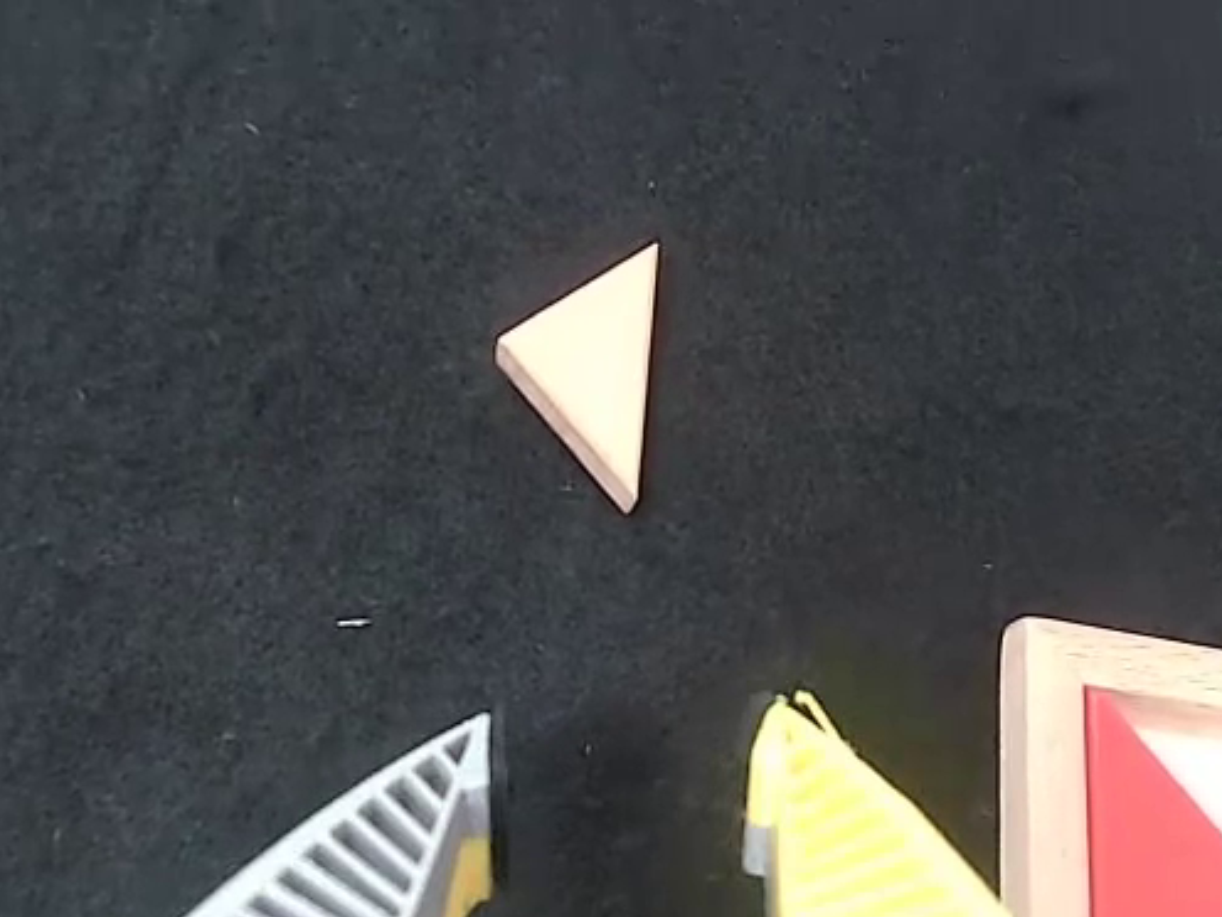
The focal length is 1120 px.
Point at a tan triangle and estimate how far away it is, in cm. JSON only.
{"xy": [592, 370], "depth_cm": 18.5}
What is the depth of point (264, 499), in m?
0.176
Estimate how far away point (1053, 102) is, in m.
0.223
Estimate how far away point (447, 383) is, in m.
0.186
